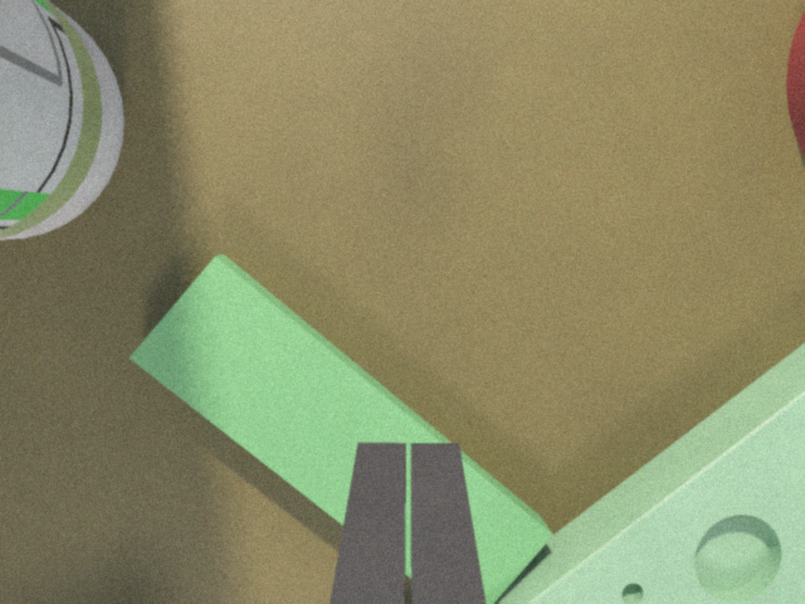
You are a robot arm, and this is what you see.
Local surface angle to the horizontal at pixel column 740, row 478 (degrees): 0°
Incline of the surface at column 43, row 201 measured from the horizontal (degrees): 90°
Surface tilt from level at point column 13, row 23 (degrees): 90°
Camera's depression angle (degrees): 82°
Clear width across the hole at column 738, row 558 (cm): 2.1 cm
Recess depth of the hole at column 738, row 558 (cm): 0.5 cm
